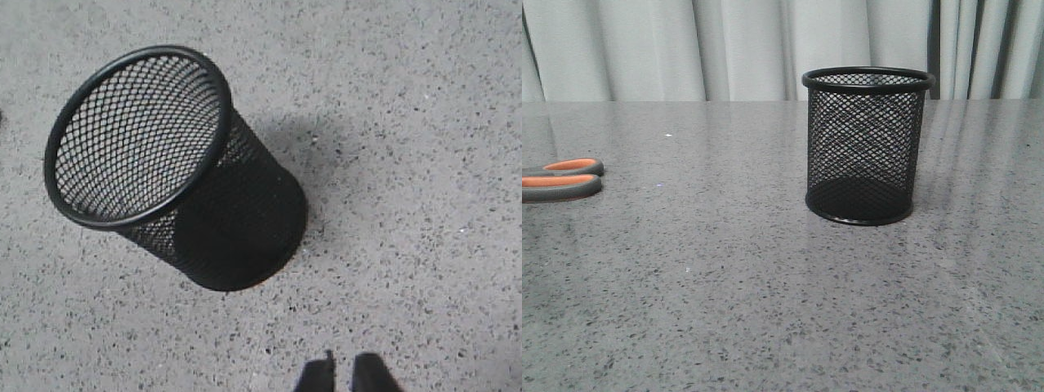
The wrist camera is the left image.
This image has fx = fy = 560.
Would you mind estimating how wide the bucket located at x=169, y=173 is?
Something like 80 mm.

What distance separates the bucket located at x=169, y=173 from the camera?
Estimated at 313 mm.

